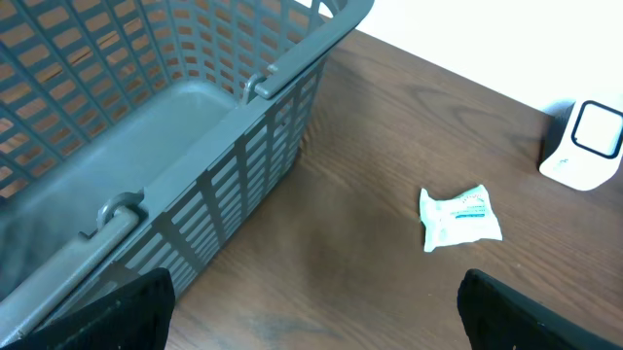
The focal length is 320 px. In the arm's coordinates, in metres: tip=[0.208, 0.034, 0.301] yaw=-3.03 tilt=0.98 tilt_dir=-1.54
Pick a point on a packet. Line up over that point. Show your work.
Packet: at (459, 219)
Going straight down, the gripper lands at: (276, 337)
Offset right in the picture ≈ 0.240 m
Offset up in the picture ≈ 0.147 m
Picture right, in the arm's axes = (cos(yaw), sin(yaw)) = (cos(-3.03), sin(-3.03)) = (-0.994, -0.111)
Picture up, in the arm's axes = (-sin(yaw), cos(yaw)) = (0.111, -0.994)
Move = offset right × picture right + offset up × picture up = 0.240 × (-0.994, -0.111) + 0.147 × (0.111, -0.994) = (-0.222, -0.173) m
New position = tip + move = (0.208, 0.034) + (-0.222, -0.173) = (-0.014, -0.139) m
Distance to move = √((-0.222)² + (-0.173)²) = 0.281 m
Already lined up (within 0.02 m)? 0.281 ≥ 0.02, so no
